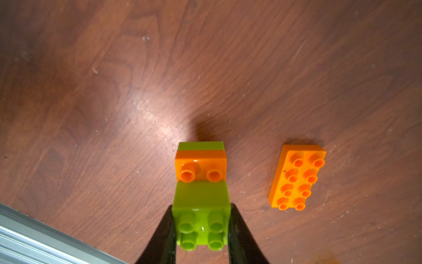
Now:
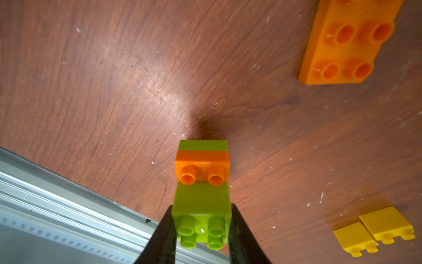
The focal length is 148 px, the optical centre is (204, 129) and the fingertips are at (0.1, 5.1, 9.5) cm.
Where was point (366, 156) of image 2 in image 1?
[317, 237]
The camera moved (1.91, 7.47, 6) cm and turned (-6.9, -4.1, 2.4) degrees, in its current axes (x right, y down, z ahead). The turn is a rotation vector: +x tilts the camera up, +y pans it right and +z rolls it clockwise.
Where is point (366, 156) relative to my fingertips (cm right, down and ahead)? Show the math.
Match in image 1: (317, 237)
Lens distortion: small, but non-square pixels can throw off triangulation
Estimated depth: about 12.7 cm
Right of the camera: about 14.0 cm
Down from the camera: about 2.2 cm
From the fingertips = (right, down, depth) - fingertips = (14.0, 2.2, 12.7) - (0.1, 5.1, 9.5) = (13.9, -2.9, 3.2) cm
Would closing now pinch that exact spot? no
